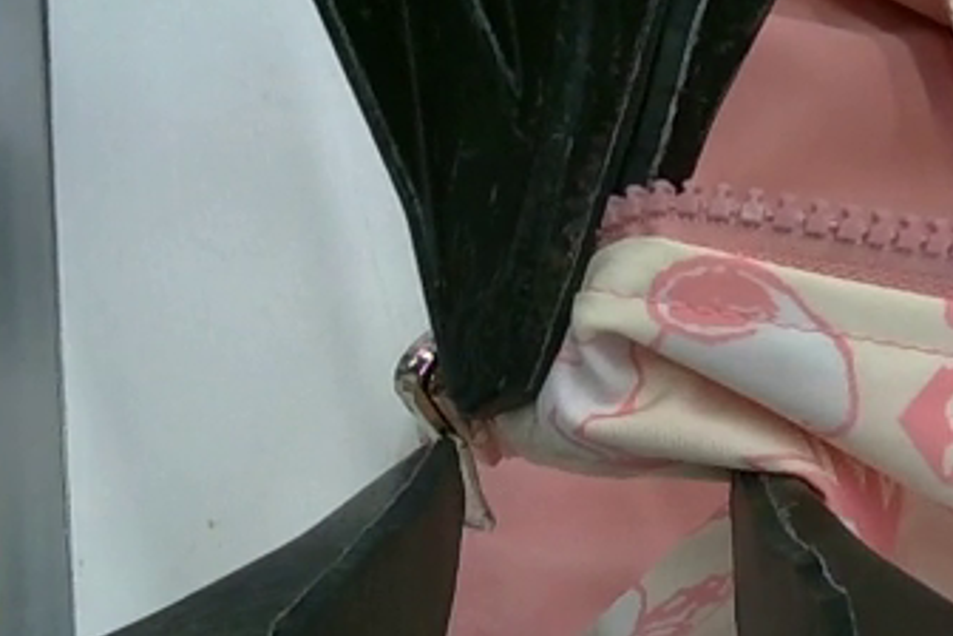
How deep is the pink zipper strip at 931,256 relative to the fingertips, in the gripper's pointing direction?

0.4 inches

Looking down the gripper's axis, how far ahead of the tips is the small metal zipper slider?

0.2 inches

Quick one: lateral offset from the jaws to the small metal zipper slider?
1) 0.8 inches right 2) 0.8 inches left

2) 0.8 inches left

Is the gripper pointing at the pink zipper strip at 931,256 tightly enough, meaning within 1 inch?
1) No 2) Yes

1) No

